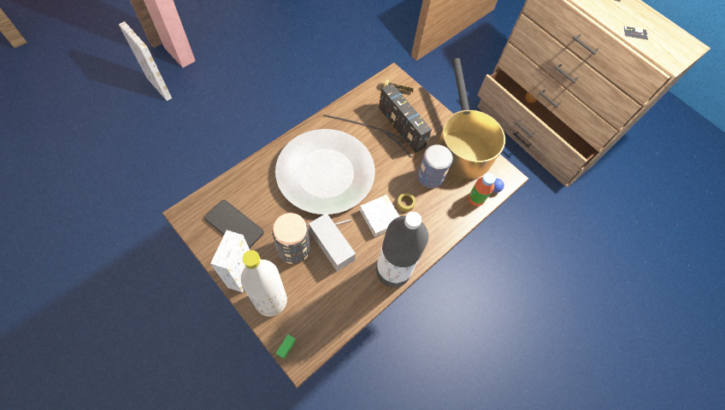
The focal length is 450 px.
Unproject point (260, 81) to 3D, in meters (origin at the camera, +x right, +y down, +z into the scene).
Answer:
(-0.568, -0.686, 2.490)

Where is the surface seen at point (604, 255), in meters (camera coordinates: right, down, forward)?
(1.157, 0.244, 2.147)

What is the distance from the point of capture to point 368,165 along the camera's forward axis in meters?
1.239

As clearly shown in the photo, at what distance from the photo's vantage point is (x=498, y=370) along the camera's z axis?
188.1cm

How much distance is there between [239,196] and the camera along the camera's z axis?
1191 millimetres

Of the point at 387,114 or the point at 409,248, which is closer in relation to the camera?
the point at 409,248

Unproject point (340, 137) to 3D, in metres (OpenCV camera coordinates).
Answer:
(-0.062, -0.193, 1.276)

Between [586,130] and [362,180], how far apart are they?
129.0 cm

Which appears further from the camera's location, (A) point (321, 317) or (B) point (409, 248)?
(A) point (321, 317)

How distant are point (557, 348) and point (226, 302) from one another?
1.440m

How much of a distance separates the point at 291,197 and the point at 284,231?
19.0 cm

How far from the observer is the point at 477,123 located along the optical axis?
1.286 meters

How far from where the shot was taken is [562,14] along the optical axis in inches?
69.96

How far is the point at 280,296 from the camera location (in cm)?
98.2

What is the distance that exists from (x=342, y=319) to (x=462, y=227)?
0.398 metres

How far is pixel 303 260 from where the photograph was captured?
111.6 centimetres

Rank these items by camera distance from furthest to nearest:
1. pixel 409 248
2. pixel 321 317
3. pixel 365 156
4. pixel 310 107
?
pixel 310 107
pixel 365 156
pixel 321 317
pixel 409 248

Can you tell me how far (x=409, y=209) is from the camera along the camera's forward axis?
1191mm

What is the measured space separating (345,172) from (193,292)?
1.093m

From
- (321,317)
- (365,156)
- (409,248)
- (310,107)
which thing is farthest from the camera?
(310,107)

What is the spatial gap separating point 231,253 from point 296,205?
27.3cm

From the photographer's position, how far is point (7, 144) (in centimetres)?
221.3
